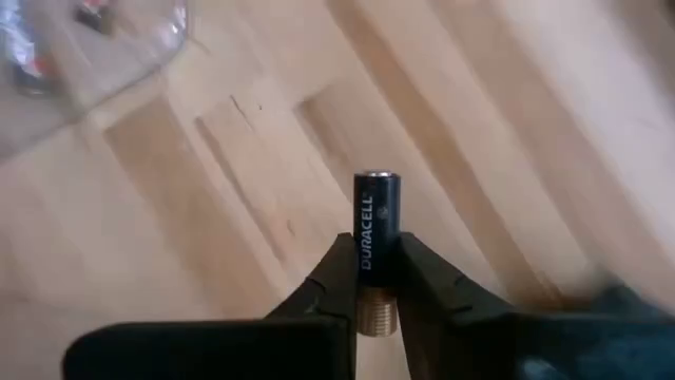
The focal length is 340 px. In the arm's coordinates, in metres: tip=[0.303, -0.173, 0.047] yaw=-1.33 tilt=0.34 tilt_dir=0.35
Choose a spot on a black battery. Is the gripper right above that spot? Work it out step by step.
Black battery: pixel (371, 221)
Going straight down, the gripper lands at: (367, 225)
Offset right in the image: about -0.001 m
Offset up in the image: about 0.011 m
Image right, in the arm's axes = (cos(yaw), sin(yaw)) = (cos(-1.33), sin(-1.33)) = (0.238, -0.971)
Image up, in the arm's axes = (-sin(yaw), cos(yaw)) = (0.971, 0.238)
Move = offset right * image right + offset up * image up = -0.001 * (0.238, -0.971) + 0.011 * (0.971, 0.238) = (0.010, 0.004) m
New position = tip + move = (0.303, -0.173) + (0.010, 0.004) = (0.313, -0.169) m
Distance to move = sqrt(0.010^2 + 0.004^2) = 0.011 m
Lined up (within 0.02 m)? 0.011 < 0.02, so yes
